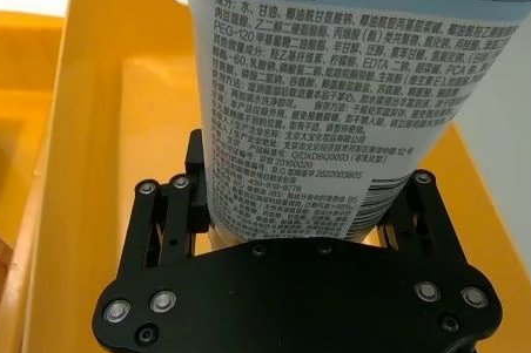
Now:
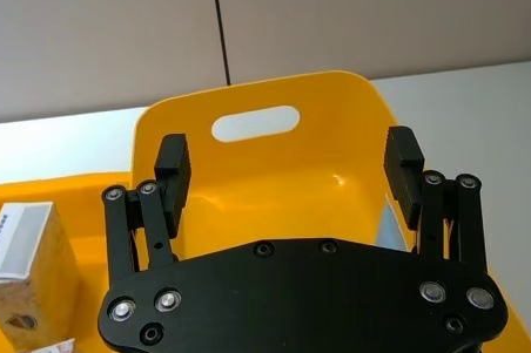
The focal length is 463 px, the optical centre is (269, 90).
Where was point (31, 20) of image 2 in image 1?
out of view
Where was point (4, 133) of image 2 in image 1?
out of view
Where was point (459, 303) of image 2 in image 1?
on the gripper
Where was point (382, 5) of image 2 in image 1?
out of view
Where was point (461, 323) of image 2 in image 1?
on the gripper
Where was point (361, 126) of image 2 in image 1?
hidden
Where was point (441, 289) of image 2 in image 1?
on the gripper
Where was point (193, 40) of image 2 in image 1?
out of view
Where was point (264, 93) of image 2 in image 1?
out of view
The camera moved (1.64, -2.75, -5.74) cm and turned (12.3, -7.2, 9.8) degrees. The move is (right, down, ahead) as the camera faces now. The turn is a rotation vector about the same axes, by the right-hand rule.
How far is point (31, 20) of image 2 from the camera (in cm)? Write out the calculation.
Same point in image 1: out of view, so can't triangulate
Depth by eye ≈ 44.1 cm
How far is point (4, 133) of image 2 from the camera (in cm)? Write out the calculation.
Same point in image 1: out of view, so can't triangulate
Depth by eye ≈ 50.9 cm
